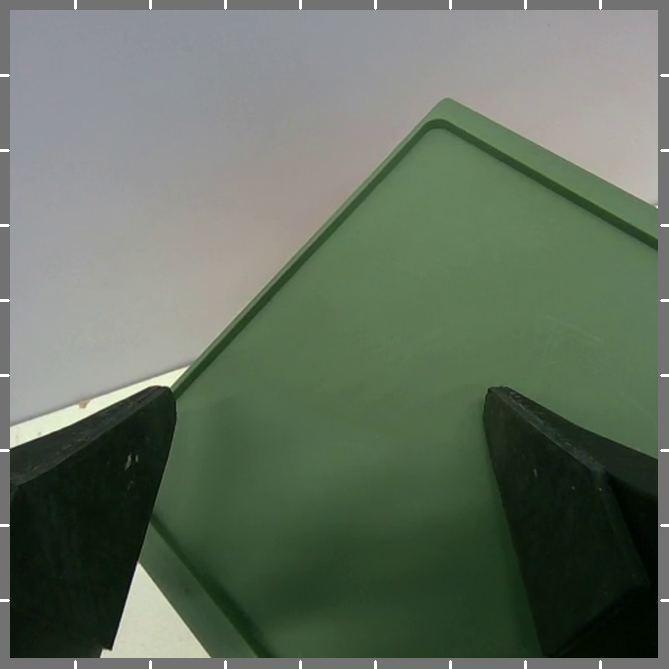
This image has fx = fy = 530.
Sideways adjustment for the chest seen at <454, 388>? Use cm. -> 3.5 centimetres right.
